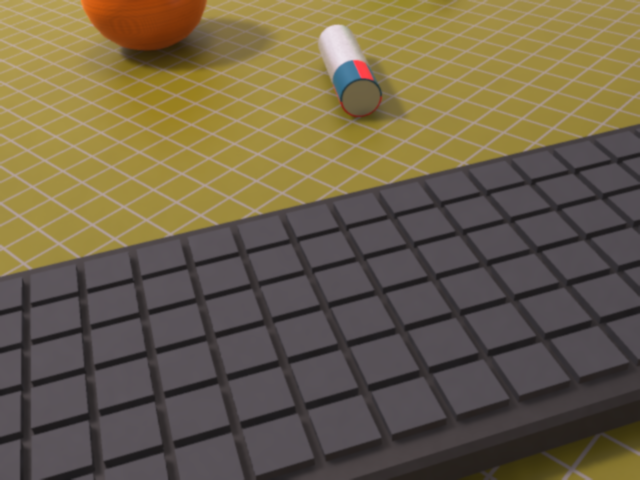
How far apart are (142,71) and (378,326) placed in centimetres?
27.0

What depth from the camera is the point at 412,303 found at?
249mm

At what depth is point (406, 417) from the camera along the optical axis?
0.21 m

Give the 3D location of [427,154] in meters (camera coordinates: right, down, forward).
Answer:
(0.049, -0.039, 0.352)

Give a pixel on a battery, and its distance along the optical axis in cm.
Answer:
[349,71], 38.0 cm

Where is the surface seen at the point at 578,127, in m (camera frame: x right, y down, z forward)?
(0.121, -0.053, 0.360)

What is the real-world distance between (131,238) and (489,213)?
0.14 metres

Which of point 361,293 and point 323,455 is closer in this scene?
point 323,455

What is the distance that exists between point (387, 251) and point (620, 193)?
9.4 centimetres

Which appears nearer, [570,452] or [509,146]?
[570,452]

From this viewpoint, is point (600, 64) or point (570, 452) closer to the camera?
point (570, 452)

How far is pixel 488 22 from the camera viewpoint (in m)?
0.47

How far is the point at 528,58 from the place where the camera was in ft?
1.39

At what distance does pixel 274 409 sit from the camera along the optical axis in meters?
0.22

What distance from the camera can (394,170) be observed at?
1.126ft

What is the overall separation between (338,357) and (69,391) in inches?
3.18

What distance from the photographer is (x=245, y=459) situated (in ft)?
0.69

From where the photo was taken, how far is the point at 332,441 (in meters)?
0.21
